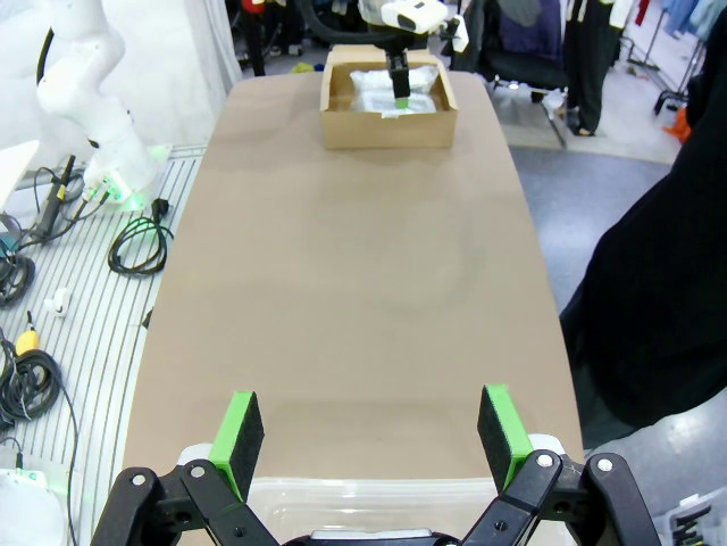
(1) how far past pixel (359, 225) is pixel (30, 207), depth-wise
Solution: Roughly 0.374 metres.
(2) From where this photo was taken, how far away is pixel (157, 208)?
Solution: About 0.830 metres from the camera.
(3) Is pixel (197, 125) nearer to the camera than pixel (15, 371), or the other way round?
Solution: Should be pixel (15, 371).
